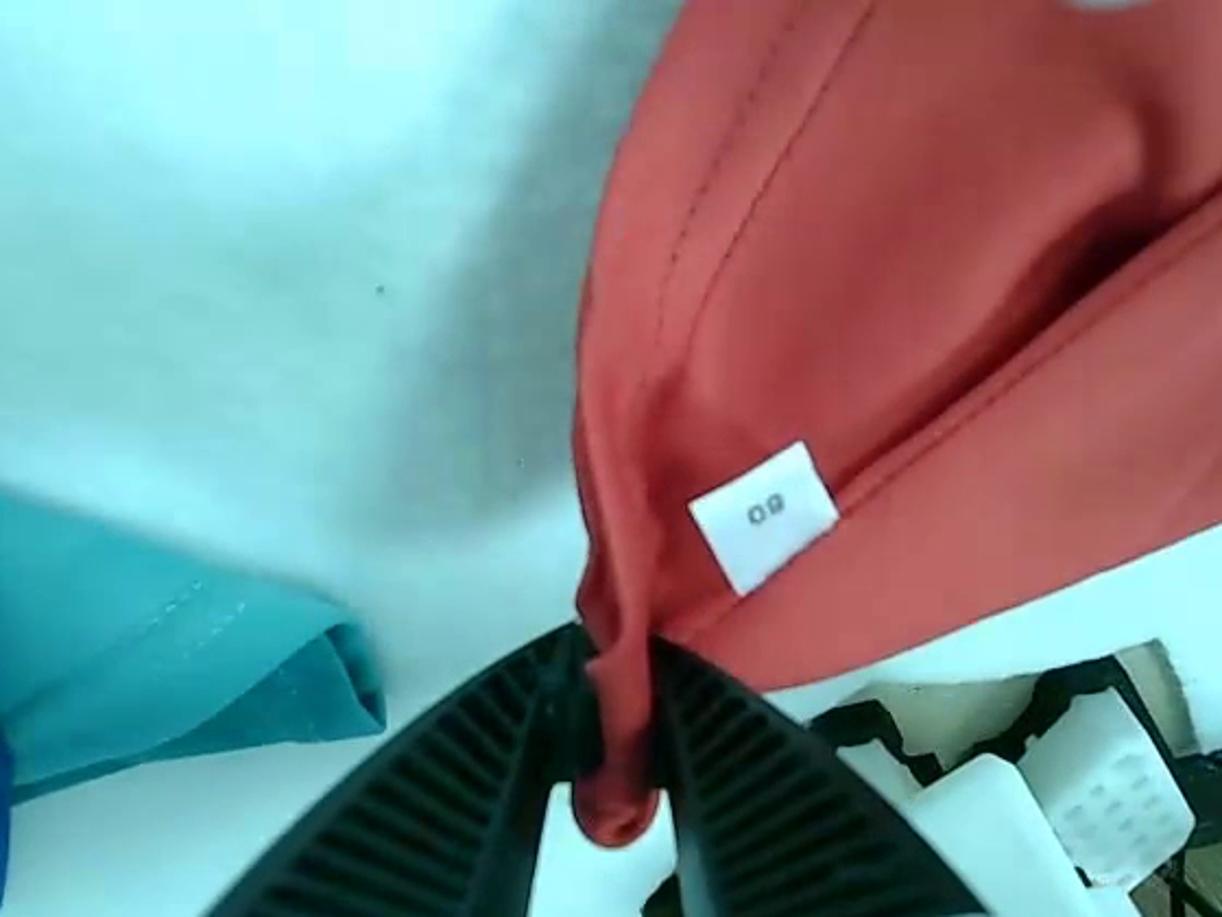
For the small white label, the width is 20 mm.
The z-distance from the camera to the red shirt is 140 mm.
From the lens, the teal garment is about 143 mm away.
The distance between the lens and the small white label is 152 mm.
